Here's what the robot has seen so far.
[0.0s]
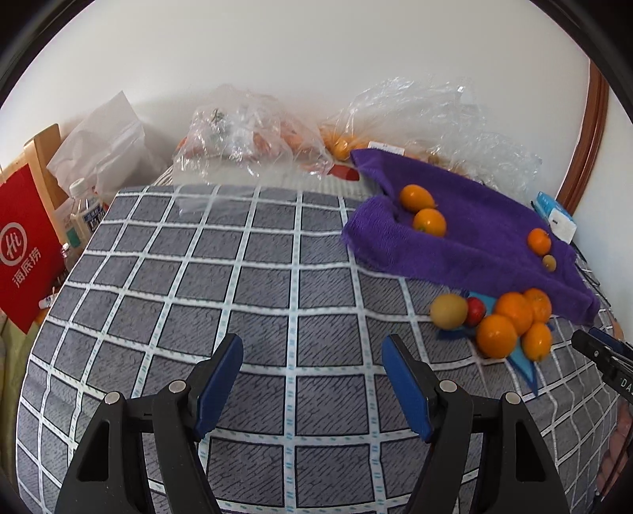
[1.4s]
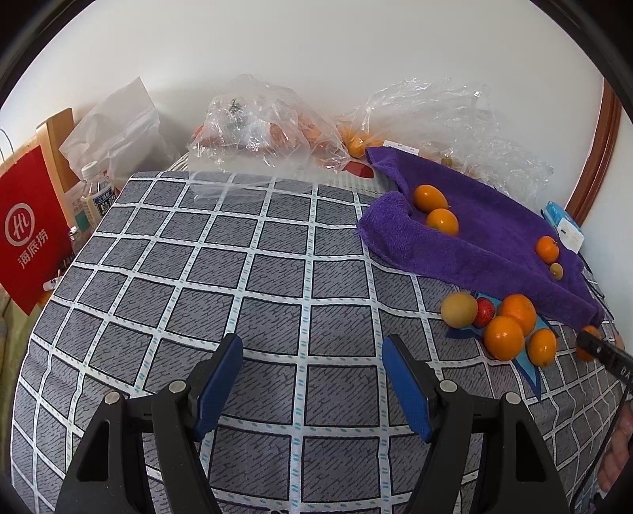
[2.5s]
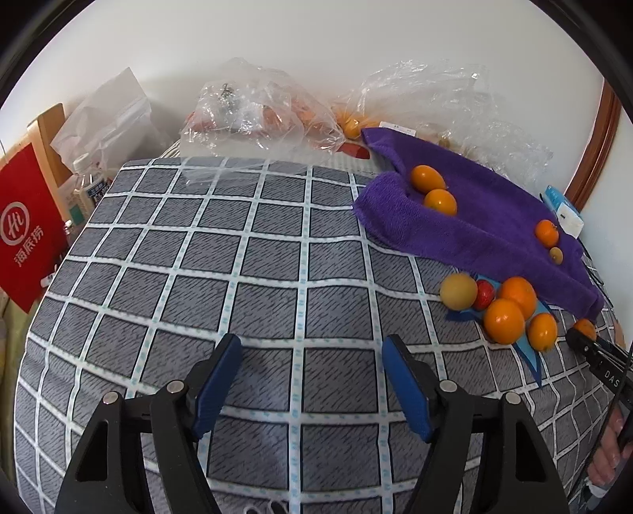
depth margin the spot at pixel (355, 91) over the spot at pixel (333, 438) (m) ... 0.206
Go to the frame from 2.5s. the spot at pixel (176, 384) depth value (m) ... 0.069
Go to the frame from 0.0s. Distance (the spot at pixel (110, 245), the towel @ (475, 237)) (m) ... 0.382
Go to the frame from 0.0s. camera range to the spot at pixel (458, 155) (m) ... 0.338
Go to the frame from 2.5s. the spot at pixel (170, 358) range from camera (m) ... 0.105
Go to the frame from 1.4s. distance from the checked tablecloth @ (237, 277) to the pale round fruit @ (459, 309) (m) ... 0.149
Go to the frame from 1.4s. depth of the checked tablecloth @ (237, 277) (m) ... 0.155
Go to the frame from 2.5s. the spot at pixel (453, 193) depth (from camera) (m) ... 0.253
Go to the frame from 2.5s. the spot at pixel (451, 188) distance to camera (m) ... 0.263
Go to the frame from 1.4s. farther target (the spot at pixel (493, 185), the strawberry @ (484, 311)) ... spot at pixel (493, 185)
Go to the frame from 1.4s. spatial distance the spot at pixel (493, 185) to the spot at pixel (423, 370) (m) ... 0.400
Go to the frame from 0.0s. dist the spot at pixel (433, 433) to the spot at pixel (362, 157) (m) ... 0.309
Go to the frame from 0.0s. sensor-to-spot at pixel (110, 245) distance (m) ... 0.165
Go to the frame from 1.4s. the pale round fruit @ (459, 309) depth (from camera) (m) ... 0.139
